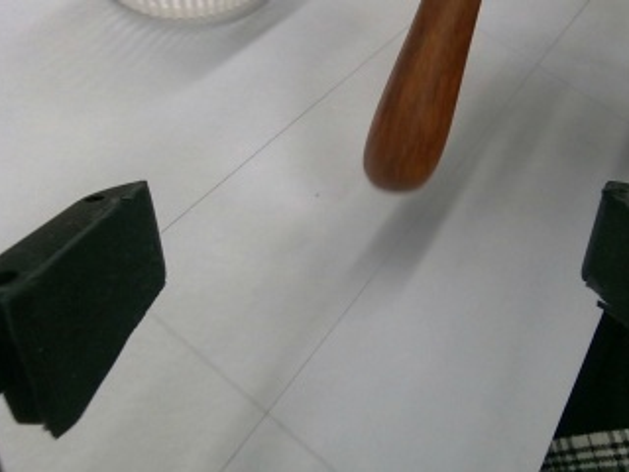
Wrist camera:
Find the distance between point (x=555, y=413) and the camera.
188mm
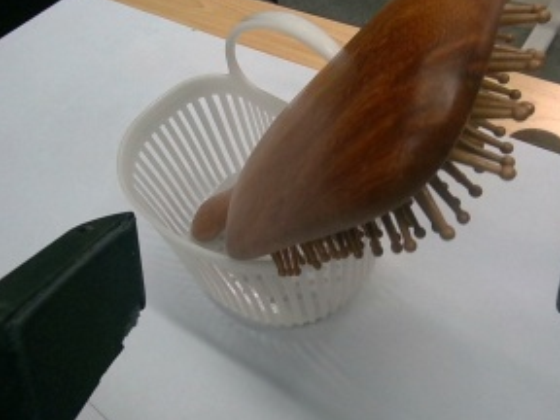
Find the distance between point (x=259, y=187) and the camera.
138mm
